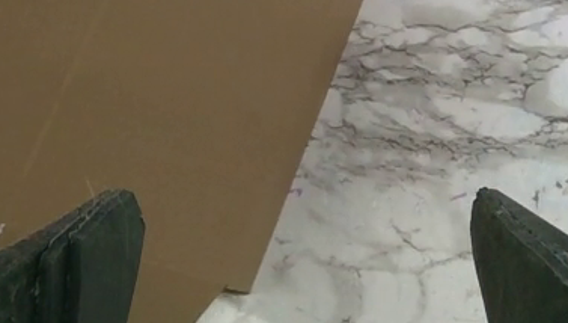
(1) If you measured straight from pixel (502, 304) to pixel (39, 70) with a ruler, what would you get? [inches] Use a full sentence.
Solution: The estimated distance from pixel (39, 70) to pixel (502, 304) is 6.9 inches.
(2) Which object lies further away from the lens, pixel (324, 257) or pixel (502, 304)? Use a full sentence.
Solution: Measured from the camera, the farther of pixel (324, 257) and pixel (502, 304) is pixel (324, 257).
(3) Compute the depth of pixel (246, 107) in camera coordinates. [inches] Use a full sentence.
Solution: In this image, the depth of pixel (246, 107) is roughly 14.8 inches.
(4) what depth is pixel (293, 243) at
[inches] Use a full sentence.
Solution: Judging by eye, pixel (293, 243) is 18.2 inches from the camera.
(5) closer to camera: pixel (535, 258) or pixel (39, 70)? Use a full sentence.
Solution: Comparing how far pixel (535, 258) and pixel (39, 70) are from the camera, the nearer is pixel (535, 258).
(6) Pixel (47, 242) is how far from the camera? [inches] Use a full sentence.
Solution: Pixel (47, 242) lies at roughly 4.4 inches from the camera.
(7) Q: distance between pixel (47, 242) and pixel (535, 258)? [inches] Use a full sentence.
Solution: The distance of pixel (47, 242) from pixel (535, 258) is about 3.1 inches.
